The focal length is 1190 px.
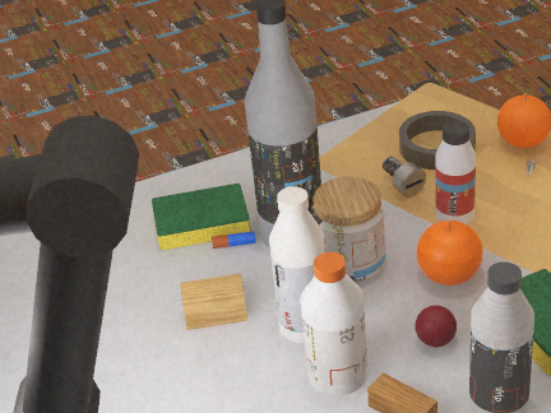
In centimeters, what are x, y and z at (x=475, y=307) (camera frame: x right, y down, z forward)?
(18.3, 9.3, 109.3)

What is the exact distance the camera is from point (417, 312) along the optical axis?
1.274 metres

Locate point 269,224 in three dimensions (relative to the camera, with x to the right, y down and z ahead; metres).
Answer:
(-0.006, 0.021, 1.356)

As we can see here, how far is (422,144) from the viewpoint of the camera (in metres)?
1.517

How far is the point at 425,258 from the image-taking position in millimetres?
1276

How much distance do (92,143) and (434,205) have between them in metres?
0.696

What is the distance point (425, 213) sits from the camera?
1.406 meters

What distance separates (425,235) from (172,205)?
12.29 inches

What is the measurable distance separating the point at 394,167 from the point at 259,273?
223 millimetres

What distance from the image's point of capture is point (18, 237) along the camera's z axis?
143.6cm

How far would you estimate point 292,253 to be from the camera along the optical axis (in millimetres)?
1179

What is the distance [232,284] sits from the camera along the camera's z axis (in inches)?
50.13

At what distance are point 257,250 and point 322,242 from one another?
20.0 centimetres

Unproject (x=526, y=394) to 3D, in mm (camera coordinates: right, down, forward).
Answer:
(239, 179, 1132)

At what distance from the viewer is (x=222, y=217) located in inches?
54.68

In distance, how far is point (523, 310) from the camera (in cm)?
107.2
